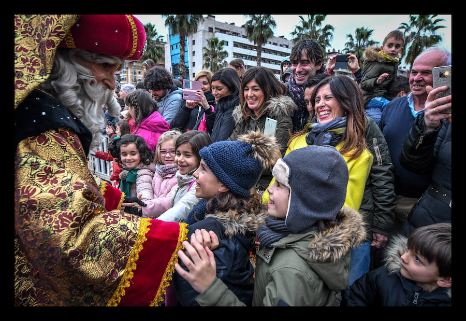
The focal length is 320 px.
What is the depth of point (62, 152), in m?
0.756
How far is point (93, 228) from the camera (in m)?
0.727
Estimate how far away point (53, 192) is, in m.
0.693
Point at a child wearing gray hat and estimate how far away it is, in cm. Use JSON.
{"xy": [293, 237], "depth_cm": 86.7}
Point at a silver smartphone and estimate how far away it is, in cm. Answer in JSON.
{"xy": [442, 81], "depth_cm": 94.0}
